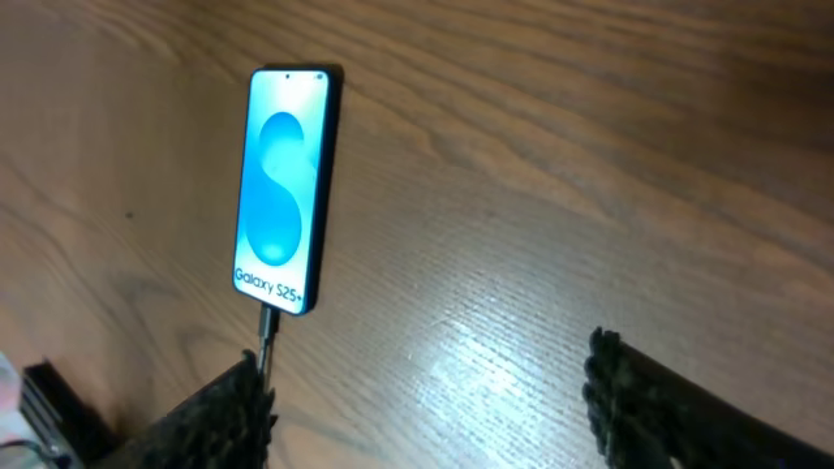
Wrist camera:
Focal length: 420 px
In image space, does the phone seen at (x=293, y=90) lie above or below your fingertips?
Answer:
Above.
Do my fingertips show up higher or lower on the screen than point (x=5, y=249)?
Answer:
Lower.
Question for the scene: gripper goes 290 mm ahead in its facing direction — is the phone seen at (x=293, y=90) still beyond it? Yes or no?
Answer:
No.
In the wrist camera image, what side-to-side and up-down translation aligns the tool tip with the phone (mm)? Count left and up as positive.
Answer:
+76, +42
